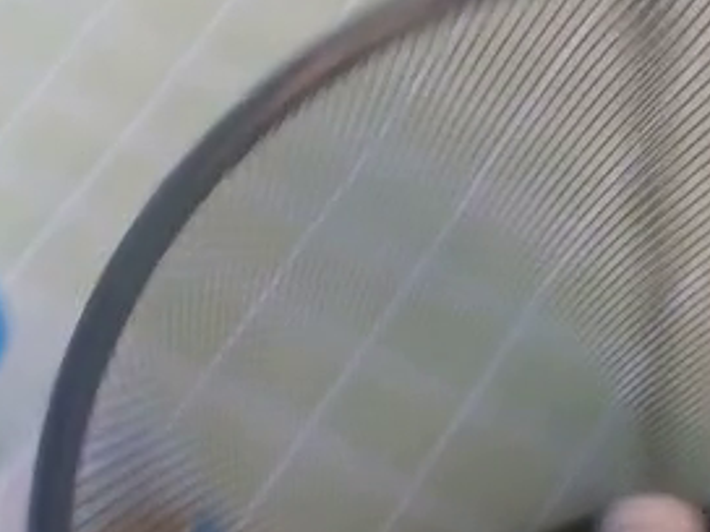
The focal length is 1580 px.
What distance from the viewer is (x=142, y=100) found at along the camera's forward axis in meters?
0.702

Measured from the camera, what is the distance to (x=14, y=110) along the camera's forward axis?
2.334 ft

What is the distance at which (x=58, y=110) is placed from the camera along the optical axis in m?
0.707

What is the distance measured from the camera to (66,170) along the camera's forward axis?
68.9 centimetres

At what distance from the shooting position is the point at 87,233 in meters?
0.668
